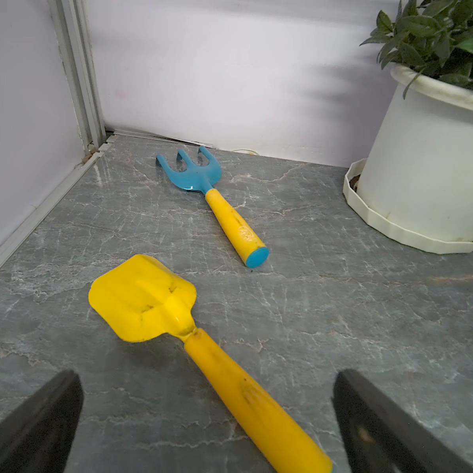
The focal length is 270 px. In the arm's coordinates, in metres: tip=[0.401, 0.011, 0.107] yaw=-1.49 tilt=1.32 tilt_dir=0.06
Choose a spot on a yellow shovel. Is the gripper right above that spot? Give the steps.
Yellow shovel: pixel (142, 299)
Spot straight below the gripper: (193, 452)
Offset right in the image ≈ -0.041 m
Offset up in the image ≈ 0.082 m
Image right, in the arm's axes = (cos(yaw), sin(yaw)) = (cos(-1.49), sin(-1.49)) = (0.081, -0.997)
Image up, in the arm's axes = (-sin(yaw), cos(yaw)) = (0.997, 0.081)
Move = offset right × image right + offset up × image up = -0.041 × (0.081, -0.997) + 0.082 × (0.997, 0.081) = (0.078, 0.048) m
Goal = tip + move = (0.401, 0.011) + (0.078, 0.048) = (0.479, 0.059) m
Distance to move = √(0.078² + 0.048²) = 0.092 m
Lined up (within 0.02 m)? 0.092 ≥ 0.02, so no
